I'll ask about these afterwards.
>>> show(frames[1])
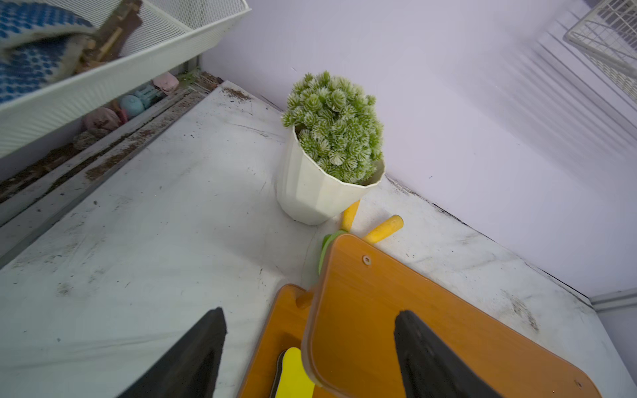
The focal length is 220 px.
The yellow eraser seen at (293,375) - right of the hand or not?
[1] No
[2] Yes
1
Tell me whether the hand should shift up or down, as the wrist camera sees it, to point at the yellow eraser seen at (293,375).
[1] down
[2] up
1
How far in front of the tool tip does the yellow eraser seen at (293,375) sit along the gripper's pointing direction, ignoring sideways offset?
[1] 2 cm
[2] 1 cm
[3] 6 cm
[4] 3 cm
3
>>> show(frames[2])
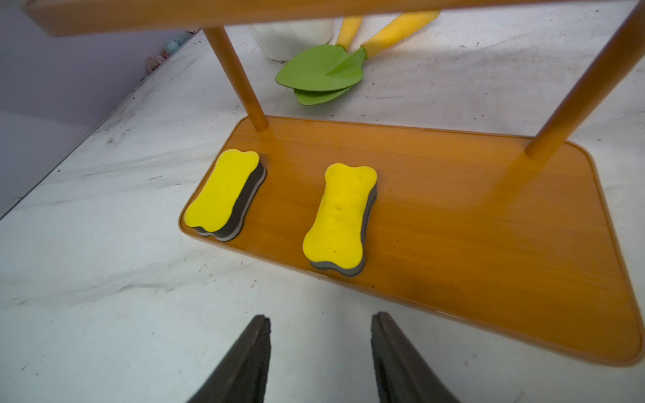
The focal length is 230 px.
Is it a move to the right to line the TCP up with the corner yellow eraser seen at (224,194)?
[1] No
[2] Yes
1
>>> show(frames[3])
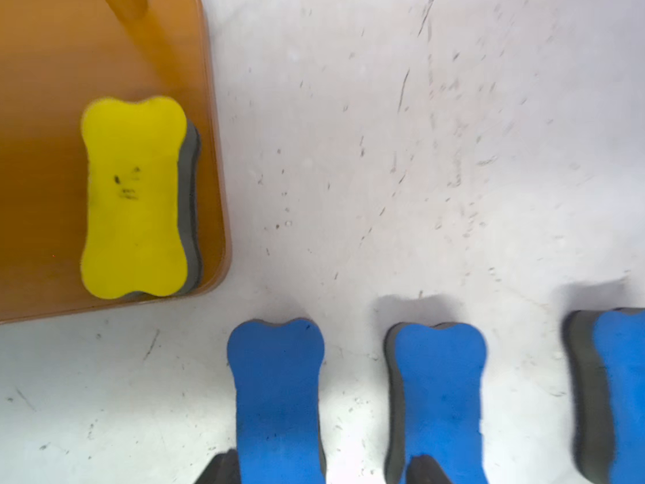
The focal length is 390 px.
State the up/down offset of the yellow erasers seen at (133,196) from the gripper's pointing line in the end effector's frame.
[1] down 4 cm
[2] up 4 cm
2
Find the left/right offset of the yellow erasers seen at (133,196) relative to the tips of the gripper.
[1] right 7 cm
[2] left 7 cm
2
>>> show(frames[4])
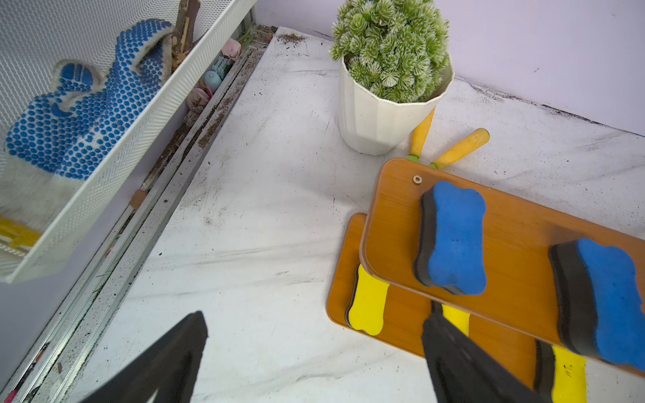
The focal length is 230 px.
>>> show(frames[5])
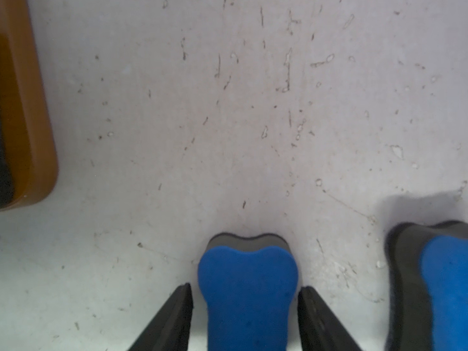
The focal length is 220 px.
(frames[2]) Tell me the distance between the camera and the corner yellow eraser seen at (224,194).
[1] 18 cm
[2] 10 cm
1
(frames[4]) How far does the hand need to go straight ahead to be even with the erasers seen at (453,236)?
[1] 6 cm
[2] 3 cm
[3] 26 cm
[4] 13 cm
1
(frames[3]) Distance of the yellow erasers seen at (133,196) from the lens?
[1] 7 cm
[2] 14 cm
2
